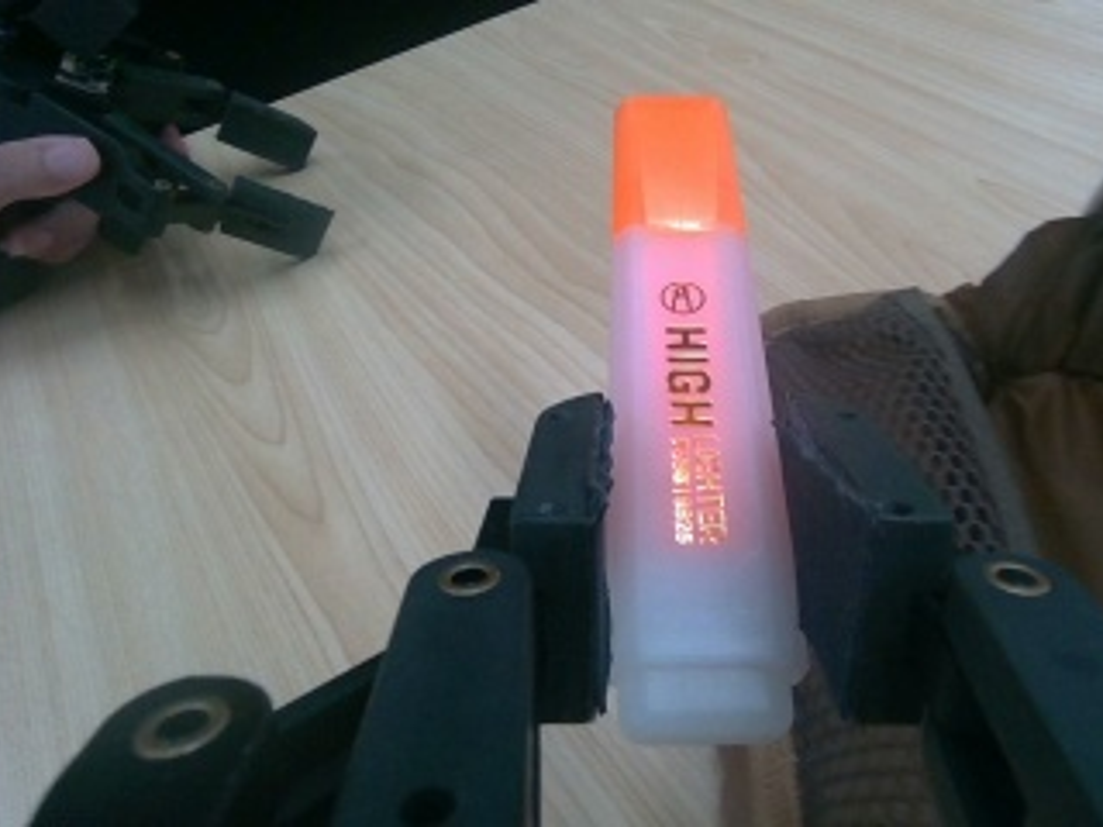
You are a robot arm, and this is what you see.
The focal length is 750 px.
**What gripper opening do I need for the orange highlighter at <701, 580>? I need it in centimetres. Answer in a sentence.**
The orange highlighter at <701, 580> is roughly 1.9cm across.

